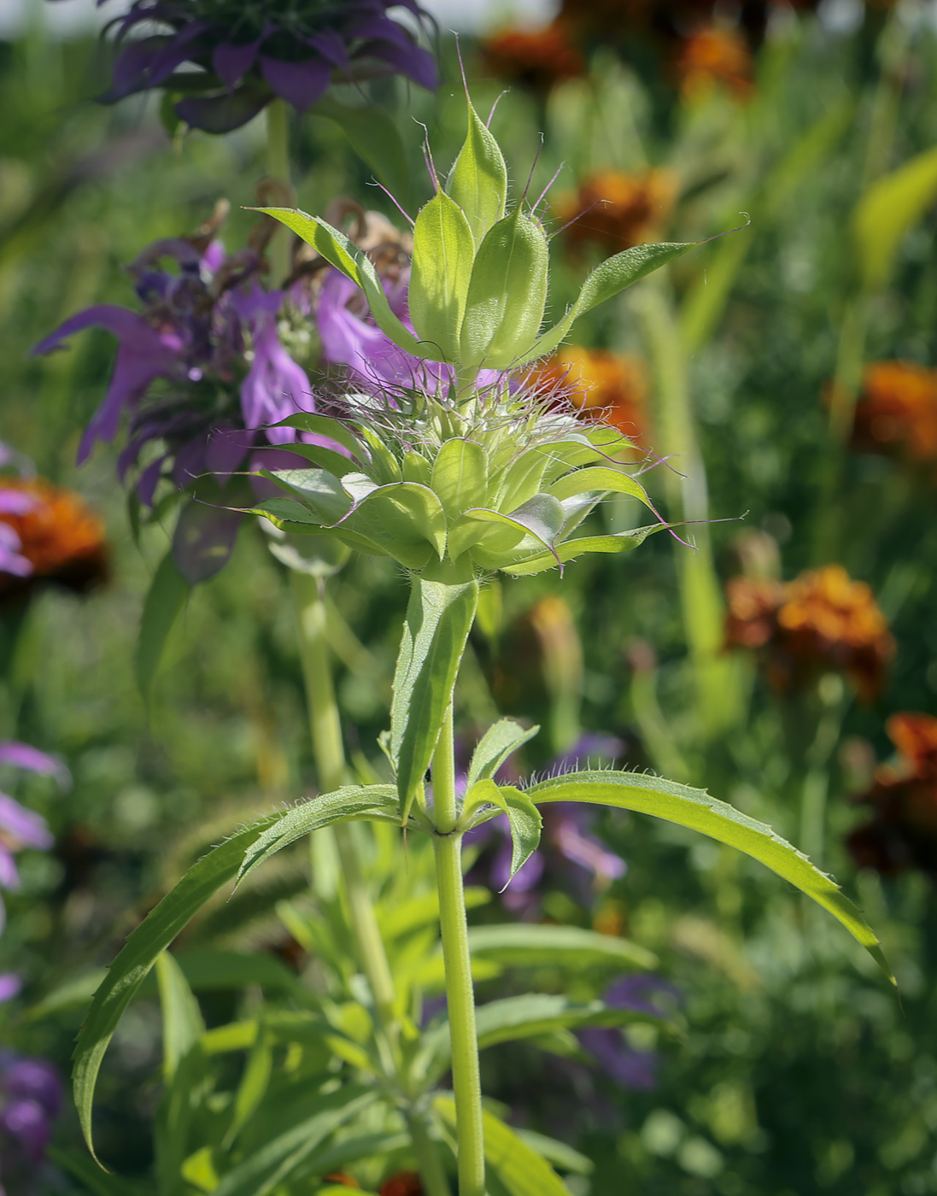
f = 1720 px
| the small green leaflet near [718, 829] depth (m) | 0.21 |
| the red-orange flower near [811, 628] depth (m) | 0.40 |
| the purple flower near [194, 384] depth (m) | 0.27 |
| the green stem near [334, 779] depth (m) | 0.28 |
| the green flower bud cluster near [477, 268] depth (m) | 0.20 |
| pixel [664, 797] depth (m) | 0.21 |
